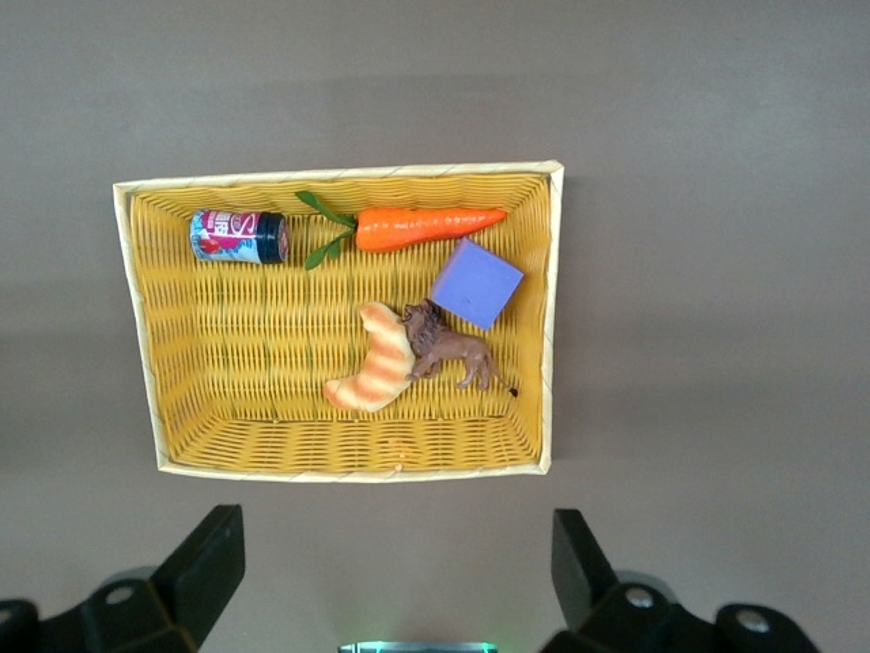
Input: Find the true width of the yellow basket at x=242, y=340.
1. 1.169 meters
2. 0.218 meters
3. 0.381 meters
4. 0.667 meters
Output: 3. 0.381 meters
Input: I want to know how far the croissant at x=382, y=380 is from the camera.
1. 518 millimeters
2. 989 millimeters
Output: 1. 518 millimeters
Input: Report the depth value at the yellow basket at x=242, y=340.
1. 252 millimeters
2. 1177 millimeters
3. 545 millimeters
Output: 3. 545 millimeters
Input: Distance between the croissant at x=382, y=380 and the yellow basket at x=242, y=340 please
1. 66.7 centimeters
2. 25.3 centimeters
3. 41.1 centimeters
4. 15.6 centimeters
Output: 4. 15.6 centimeters
